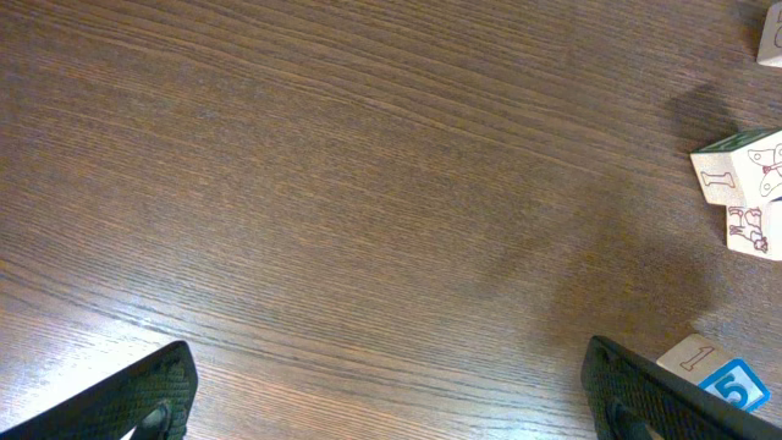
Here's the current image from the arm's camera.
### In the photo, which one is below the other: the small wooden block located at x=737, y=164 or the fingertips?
the fingertips

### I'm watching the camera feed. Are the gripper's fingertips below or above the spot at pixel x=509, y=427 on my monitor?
above

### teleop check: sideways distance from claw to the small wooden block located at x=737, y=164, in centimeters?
right by 17.2 centimeters

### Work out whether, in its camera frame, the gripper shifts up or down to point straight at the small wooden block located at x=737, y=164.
up

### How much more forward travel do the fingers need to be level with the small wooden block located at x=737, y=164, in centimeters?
11.7 centimeters

